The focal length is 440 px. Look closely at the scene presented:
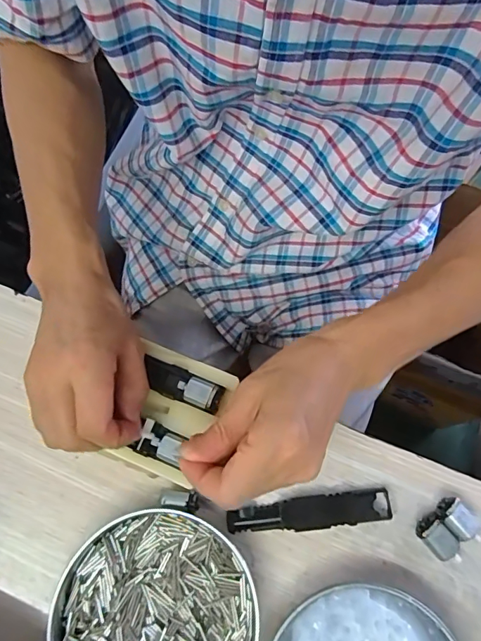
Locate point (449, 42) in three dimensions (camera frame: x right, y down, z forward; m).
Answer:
(0.113, -0.151, 0.238)

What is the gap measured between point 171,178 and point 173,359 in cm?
20.3

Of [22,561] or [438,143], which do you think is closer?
[438,143]

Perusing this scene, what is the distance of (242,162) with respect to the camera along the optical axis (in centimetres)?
38.9

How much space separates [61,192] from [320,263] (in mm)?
236

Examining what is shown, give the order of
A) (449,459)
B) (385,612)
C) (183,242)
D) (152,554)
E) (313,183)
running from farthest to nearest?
(449,459), (183,242), (313,183), (152,554), (385,612)

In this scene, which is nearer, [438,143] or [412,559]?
[438,143]

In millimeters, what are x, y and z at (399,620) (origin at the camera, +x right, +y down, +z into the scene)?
(103, 195, 285)

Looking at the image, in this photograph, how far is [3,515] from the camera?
0.335 meters

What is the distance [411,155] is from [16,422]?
1.179ft

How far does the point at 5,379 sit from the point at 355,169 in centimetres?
33.0

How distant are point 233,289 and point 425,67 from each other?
0.262 m

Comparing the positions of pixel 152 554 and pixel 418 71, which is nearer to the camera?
pixel 418 71

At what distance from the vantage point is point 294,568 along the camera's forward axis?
31.8 centimetres

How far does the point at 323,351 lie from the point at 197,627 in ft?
0.682

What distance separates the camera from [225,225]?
16.69 inches

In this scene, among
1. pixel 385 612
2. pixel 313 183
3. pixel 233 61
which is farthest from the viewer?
pixel 313 183

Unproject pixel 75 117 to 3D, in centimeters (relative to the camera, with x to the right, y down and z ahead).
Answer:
(-13.1, -16.2, 35.0)

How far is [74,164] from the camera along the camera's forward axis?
342 mm

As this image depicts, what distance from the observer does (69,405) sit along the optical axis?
0.905 ft

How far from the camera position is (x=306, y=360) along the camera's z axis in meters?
0.274

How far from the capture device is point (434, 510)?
1.062 ft

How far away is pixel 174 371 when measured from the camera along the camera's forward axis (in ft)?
1.135
